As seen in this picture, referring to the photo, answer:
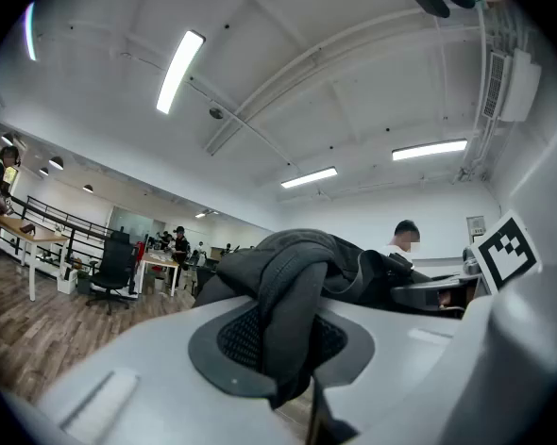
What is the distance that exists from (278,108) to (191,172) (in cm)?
220.7

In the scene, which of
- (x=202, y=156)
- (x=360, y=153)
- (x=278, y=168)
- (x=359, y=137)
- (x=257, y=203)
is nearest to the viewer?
(x=359, y=137)

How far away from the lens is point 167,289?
111.09 inches

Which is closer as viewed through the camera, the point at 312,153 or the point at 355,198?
the point at 312,153

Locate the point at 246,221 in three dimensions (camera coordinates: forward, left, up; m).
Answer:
(3.832, 0.865, 0.040)

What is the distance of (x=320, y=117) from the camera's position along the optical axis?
6.686 feet

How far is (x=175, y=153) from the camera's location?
246.7 centimetres

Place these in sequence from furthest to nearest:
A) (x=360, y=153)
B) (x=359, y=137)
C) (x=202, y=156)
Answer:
1. (x=202, y=156)
2. (x=360, y=153)
3. (x=359, y=137)

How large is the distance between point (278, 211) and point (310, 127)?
9.714 feet

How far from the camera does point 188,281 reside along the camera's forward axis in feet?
13.170

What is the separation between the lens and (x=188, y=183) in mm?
2707

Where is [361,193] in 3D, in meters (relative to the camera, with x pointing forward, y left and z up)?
(3.504, -2.238, 0.789)

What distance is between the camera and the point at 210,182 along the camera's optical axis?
3102 mm

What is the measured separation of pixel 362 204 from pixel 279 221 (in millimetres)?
2635

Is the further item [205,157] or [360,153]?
[205,157]

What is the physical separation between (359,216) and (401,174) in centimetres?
147.9

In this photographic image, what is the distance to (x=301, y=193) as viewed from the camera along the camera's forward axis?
4.240m

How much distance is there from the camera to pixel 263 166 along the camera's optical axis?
3.556 meters

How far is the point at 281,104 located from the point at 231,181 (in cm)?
226.8

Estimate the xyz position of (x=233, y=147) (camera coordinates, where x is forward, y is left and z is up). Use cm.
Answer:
(284.5, 98.3, 165.0)

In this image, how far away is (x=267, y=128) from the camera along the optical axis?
2.453m

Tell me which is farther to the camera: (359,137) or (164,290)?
(164,290)

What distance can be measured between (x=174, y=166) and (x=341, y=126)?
332.6 centimetres
